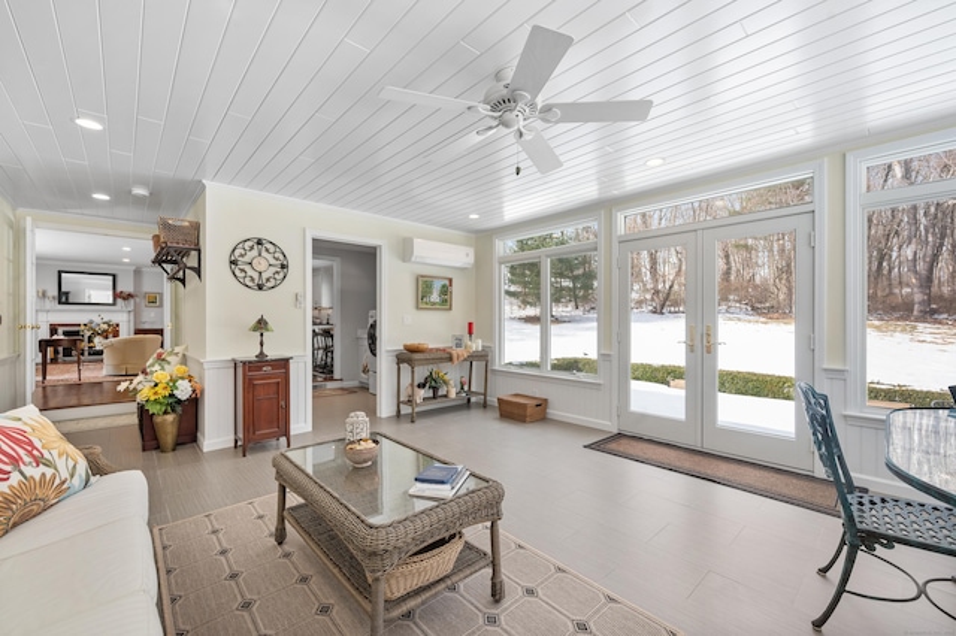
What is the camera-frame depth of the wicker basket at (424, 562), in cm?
163.0
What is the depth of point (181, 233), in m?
3.795
